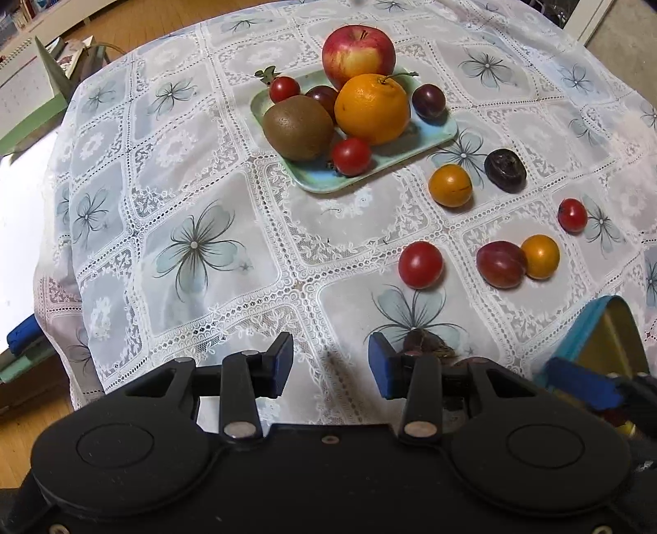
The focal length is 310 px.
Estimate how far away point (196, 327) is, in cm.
20.5
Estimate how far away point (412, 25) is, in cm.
34.2
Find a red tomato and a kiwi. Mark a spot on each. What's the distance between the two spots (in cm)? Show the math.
Red tomato: pixel (421, 264), depth ≈ 20.9 cm
Kiwi: pixel (298, 127), depth ≈ 22.3 cm
Offset across the image ≈ 14.0 cm
Depth offset = 22.3 − 20.9 = 1.4 cm
Straight-line distance = √(offset across the image² + depth offset²) = √(14.0² + 1.4²) = 14.1 cm
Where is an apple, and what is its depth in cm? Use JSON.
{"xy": [358, 51], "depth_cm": 22.7}
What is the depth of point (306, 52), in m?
0.311
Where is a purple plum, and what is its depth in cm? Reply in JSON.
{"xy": [501, 264], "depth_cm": 20.8}
